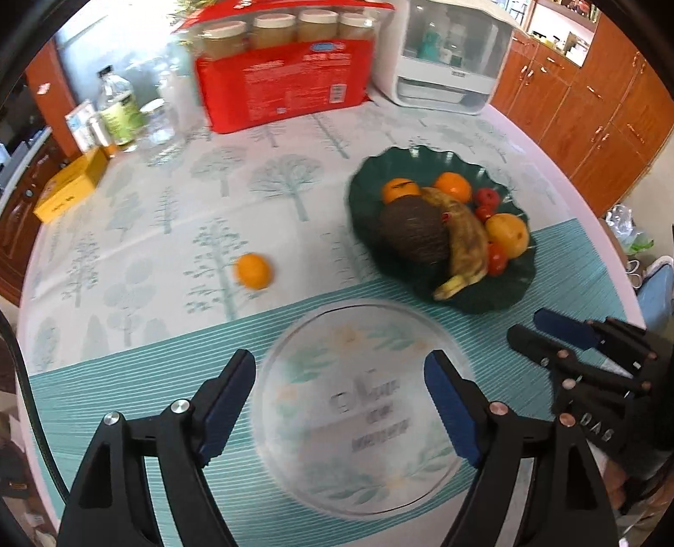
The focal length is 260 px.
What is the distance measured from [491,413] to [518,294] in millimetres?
212

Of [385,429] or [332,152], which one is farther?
[332,152]

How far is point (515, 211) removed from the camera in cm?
28.8

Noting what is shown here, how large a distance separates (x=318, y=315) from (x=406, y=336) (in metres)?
0.082

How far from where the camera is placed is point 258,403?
19.5cm

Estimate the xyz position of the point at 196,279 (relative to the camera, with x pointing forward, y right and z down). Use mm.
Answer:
(244, -144, 5)

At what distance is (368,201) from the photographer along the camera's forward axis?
0.284m

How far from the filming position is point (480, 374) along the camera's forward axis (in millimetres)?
214

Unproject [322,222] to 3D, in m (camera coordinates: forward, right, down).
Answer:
(0.284, -0.015, -0.055)

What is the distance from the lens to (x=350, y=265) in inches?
10.28

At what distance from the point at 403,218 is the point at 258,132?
11.61 inches

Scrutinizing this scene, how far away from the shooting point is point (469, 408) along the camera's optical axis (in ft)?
0.233

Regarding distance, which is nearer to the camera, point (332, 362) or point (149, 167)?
point (332, 362)

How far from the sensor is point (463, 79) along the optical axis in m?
0.359

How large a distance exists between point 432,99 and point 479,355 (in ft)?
1.602

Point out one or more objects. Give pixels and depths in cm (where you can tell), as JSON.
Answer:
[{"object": "clear round glass plate", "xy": [360, 406]}, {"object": "lone small orange citrus", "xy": [253, 271], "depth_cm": 22.4}, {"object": "countertop appliance", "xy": [445, 59]}, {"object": "tree-patterned tablecloth", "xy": [167, 200], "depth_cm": 29.5}]

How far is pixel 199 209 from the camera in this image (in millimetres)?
288

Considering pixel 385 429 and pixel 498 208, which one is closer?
pixel 385 429
